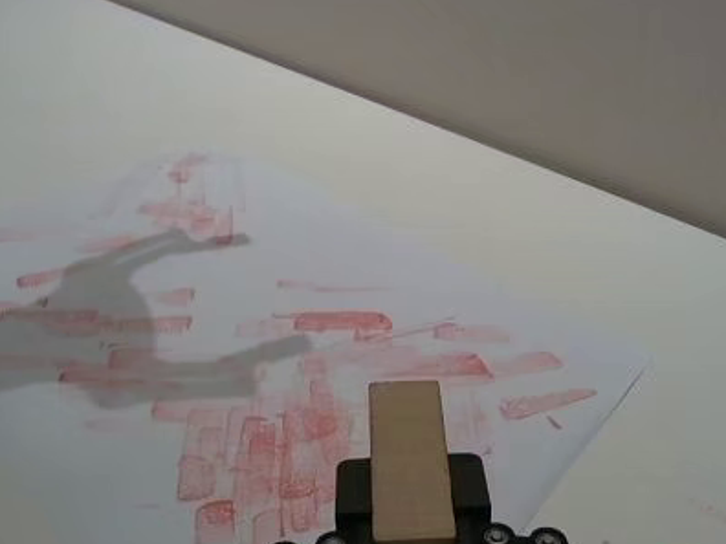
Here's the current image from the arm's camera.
Question: Check which of the stamp at 409,482 and the spot at 712,246 is farther from the camera. Use a full sentence.
Answer: Of the two, the stamp at 409,482 and the spot at 712,246, the farther is the spot at 712,246.

Question: Tell me the distance from the viewpoint to the spot at 244,460. Use a full sentence.
Answer: From where the picture was taken, the spot at 244,460 is about 9.9 in away.

Question: Which is closer to where the photo was taken from, the paper at 138,336 or the spot at 671,231? Use a full sentence.
Answer: Of the paper at 138,336 and the spot at 671,231, the camera is closer to the paper at 138,336.

Question: Could you estimate how far the spot at 609,541 is from the camera? Use a full sentence.
Answer: The spot at 609,541 sits 9.1 in from the camera.

Question: How long would a straight line from the paper at 138,336 to the stamp at 409,482 be? Use a full sentence.
Answer: As the crow flies, the paper at 138,336 to the stamp at 409,482 is 7.2 in.

Question: Which is the more faraway one, the spot at 345,528 or the spot at 270,449? Use a full sentence.
Answer: In this photo, of the spot at 345,528 and the spot at 270,449, the more distant one is the spot at 270,449.

